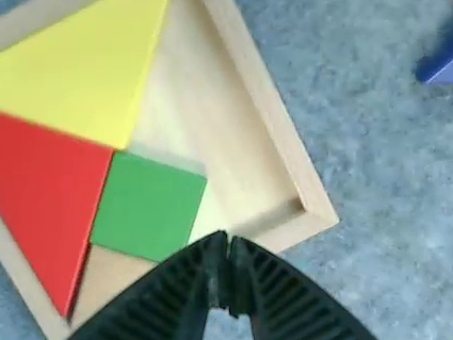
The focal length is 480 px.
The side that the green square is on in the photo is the left.
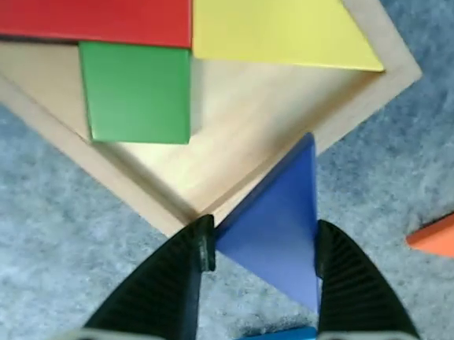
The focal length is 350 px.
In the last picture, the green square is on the left.
